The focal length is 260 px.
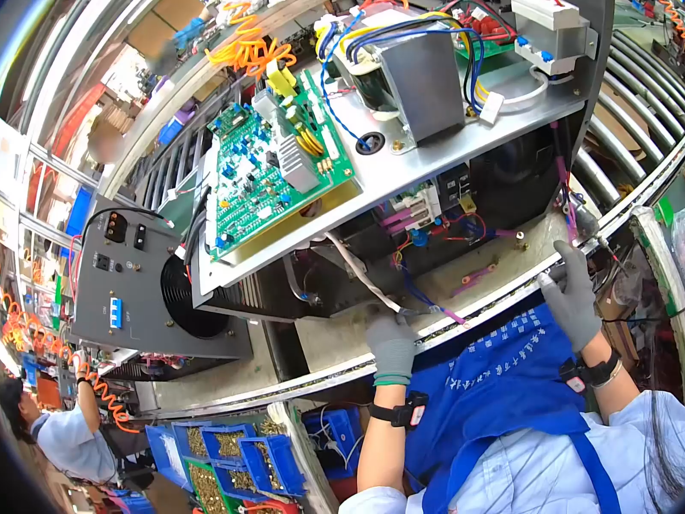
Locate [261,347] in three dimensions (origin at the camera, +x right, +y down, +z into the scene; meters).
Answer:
(-0.197, 0.218, 0.586)

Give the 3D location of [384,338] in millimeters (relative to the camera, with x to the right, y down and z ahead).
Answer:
(65, 130, 404)

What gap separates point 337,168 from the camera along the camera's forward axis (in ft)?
0.707

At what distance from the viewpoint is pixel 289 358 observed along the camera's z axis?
626 mm

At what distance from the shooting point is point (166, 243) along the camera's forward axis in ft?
1.568

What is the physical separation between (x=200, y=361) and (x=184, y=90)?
732 millimetres

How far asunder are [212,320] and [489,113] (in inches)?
23.48

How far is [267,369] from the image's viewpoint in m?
0.565

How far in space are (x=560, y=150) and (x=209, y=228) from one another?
43.9 cm

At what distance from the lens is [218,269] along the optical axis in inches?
11.14

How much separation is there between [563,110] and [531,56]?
64 mm

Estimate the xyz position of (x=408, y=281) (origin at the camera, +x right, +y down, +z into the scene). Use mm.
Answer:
(114, 43, 445)

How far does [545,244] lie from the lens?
1.246 ft

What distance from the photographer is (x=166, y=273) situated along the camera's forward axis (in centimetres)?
45.0

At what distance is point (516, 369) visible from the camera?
42.5 centimetres

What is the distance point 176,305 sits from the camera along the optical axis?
1.459 feet
